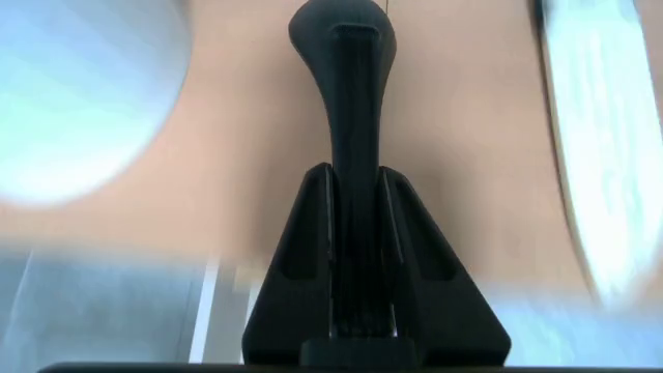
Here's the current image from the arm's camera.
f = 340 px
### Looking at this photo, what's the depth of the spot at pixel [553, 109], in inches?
7.3in.

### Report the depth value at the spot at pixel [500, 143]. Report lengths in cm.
19.1cm.

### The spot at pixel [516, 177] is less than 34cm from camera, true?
Yes.

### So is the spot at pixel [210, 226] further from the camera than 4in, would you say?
Yes.

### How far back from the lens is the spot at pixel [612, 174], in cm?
16.7cm.

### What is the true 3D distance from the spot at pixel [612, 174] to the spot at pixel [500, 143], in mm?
53mm.

